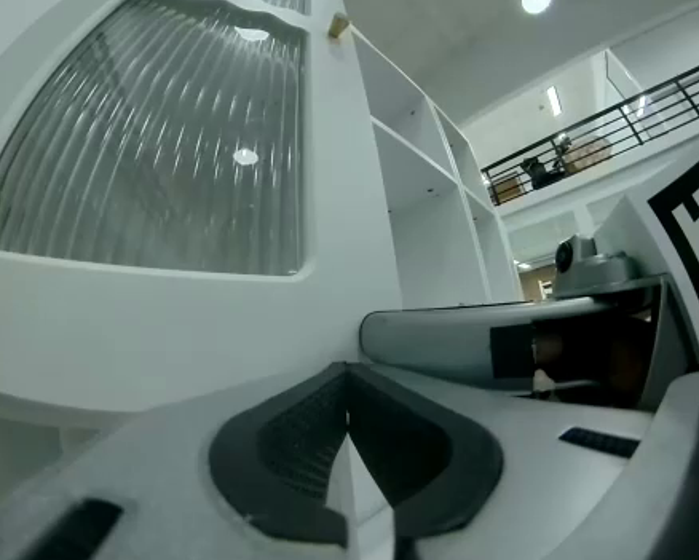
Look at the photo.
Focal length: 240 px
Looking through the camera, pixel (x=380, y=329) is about 12.0 centimeters away.
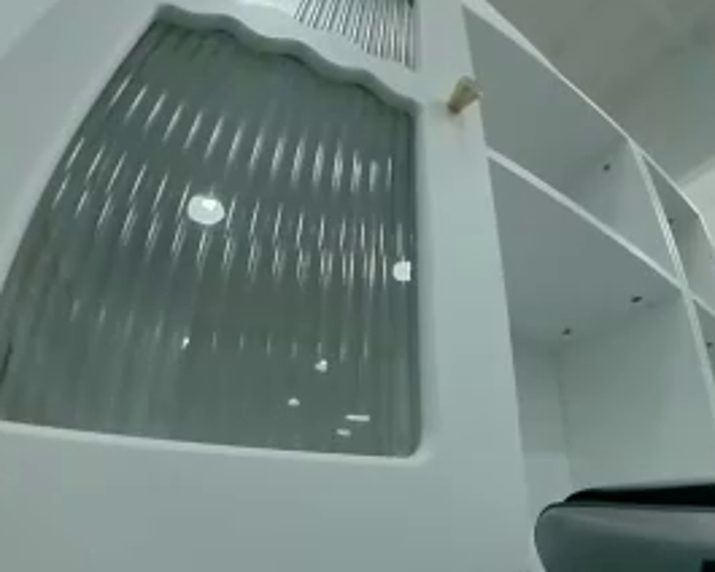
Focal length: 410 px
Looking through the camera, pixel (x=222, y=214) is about 20.0 centimeters away.
